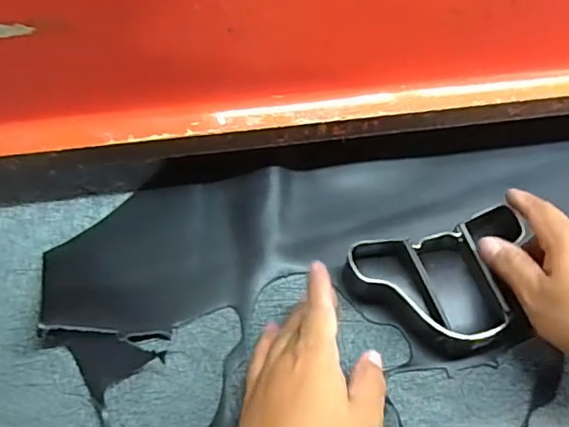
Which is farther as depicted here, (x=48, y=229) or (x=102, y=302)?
(x=48, y=229)

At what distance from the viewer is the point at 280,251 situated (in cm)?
44.9

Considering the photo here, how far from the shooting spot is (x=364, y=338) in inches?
16.31

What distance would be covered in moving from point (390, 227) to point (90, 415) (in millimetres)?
262

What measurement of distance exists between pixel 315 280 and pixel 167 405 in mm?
133

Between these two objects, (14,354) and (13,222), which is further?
(13,222)

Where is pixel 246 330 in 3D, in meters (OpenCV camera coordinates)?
(-0.028, 0.086, 0.415)

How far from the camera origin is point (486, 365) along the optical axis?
0.40 meters

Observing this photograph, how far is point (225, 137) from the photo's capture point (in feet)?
1.42

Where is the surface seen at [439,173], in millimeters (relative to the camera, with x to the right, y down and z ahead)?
(136, -35, 494)

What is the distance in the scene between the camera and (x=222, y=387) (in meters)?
0.39

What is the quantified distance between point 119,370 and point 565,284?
0.30 meters

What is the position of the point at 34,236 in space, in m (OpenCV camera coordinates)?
(-0.200, 0.018, 0.451)

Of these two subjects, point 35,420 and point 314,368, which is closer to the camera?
point 314,368

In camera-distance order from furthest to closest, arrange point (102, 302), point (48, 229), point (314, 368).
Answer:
point (48, 229) > point (102, 302) > point (314, 368)

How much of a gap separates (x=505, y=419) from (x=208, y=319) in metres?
0.22

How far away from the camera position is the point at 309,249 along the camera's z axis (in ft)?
1.48

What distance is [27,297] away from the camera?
0.42 m

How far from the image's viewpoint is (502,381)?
0.40 metres

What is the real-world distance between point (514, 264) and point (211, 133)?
235 mm

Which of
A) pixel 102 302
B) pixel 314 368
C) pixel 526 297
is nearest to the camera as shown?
pixel 314 368

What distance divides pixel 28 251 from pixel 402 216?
30.0 cm

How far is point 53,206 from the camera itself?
46.7 centimetres
